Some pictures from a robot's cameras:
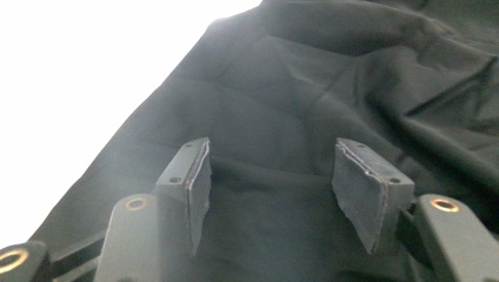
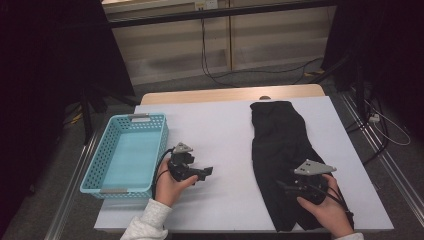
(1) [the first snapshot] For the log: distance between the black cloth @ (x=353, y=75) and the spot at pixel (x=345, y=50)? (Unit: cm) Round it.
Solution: 2
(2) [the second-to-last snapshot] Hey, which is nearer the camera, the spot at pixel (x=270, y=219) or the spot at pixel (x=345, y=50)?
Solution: spot at pixel (x=270, y=219)
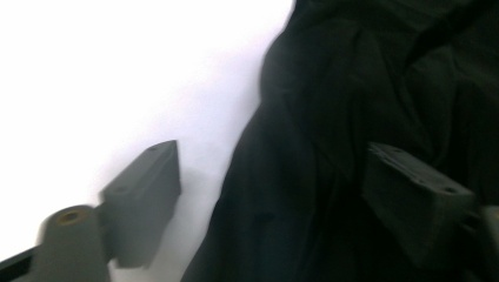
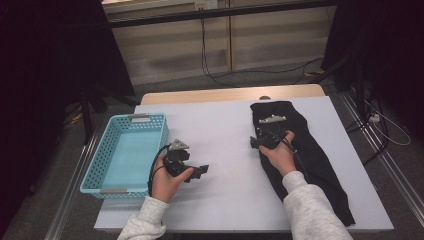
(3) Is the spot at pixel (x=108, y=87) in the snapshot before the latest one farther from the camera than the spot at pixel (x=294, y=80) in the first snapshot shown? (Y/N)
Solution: N
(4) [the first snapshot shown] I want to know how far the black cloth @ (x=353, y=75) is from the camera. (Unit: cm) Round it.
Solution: 17
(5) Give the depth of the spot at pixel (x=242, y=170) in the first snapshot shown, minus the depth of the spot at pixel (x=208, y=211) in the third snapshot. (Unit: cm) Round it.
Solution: 4
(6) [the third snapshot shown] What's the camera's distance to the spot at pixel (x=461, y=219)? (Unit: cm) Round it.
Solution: 6
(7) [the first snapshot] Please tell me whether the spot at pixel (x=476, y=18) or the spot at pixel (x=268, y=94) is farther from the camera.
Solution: spot at pixel (x=476, y=18)
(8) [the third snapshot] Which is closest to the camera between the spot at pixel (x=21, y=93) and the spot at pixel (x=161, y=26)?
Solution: spot at pixel (x=21, y=93)
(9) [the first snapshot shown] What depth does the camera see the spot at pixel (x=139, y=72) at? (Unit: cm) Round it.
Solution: 17
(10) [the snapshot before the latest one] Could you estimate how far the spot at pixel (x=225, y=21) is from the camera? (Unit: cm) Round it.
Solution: 16
